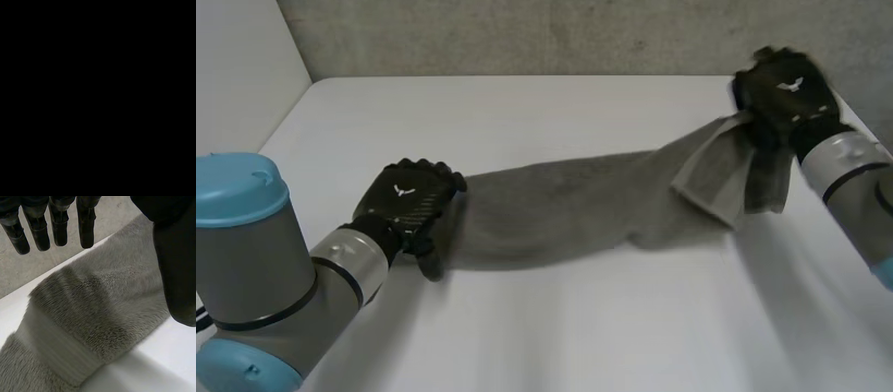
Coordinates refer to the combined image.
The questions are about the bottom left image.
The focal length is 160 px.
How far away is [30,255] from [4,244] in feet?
0.312

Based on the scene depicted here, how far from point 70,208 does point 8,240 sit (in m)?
0.284

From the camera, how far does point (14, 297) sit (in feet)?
1.754

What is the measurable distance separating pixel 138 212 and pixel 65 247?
45.8 centimetres

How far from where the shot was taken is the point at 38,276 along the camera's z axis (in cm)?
64.8

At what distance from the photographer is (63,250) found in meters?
0.685

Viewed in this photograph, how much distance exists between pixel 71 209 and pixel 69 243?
0.450 ft

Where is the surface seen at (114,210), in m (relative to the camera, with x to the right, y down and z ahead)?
(0.079, -0.406, 0.778)

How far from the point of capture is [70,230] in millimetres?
683

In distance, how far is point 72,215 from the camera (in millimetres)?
672

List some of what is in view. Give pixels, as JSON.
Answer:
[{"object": "cloth", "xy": [98, 319]}]

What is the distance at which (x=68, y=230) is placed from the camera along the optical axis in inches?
26.68

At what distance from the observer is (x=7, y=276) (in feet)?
1.928

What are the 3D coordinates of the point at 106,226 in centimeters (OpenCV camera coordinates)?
(4.2, -32.4, 77.6)

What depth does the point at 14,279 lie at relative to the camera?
60.2 cm
